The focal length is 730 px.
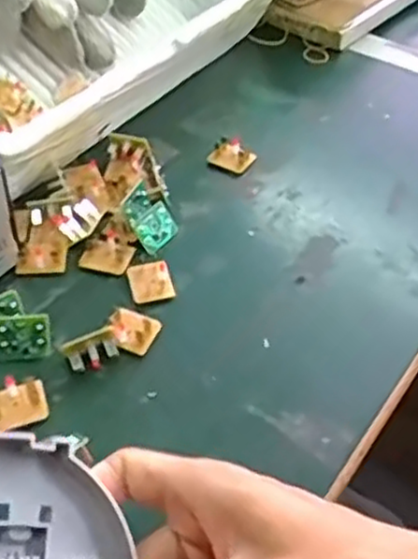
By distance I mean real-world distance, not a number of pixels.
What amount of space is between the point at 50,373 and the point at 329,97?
12.73 inches

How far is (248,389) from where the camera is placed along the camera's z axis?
0.403 m

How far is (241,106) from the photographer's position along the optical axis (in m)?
0.574

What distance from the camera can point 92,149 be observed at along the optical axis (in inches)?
20.84

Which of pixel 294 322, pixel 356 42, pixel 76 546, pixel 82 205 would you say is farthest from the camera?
pixel 356 42

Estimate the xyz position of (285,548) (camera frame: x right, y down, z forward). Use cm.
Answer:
(2.7, 9.2, 25.9)

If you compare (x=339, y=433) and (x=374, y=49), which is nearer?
(x=339, y=433)

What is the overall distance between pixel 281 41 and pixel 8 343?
390 mm

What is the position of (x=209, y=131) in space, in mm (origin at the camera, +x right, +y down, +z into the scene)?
(0, -115, 557)

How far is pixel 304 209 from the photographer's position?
19.79 inches

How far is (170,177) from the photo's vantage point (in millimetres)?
518

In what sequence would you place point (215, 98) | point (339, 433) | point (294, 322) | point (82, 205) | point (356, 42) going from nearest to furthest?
1. point (339, 433)
2. point (294, 322)
3. point (82, 205)
4. point (215, 98)
5. point (356, 42)

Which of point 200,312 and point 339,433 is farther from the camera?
point 200,312

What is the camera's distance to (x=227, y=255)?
1.543 ft

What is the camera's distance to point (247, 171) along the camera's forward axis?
52.6cm

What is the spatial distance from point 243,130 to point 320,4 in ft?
0.619

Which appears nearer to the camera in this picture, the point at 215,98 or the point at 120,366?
the point at 120,366

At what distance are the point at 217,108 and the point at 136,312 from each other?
0.714ft

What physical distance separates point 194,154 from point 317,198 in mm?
99

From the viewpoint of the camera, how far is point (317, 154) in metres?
0.531

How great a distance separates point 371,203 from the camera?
1.656 feet

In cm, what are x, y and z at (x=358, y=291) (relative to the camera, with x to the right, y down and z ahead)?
(9.3, 0.7, 45.2)

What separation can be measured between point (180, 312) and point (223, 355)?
4.0 cm
